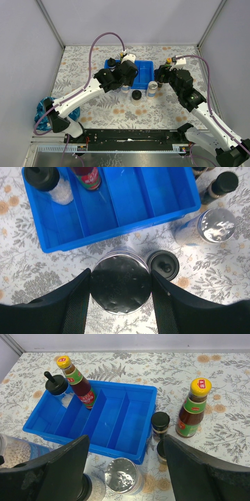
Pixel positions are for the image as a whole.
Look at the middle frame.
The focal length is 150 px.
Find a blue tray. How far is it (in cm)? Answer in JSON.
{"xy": [115, 233], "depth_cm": 30.9}
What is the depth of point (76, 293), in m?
0.09
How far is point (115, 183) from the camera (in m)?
0.39
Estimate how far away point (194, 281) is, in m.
0.39
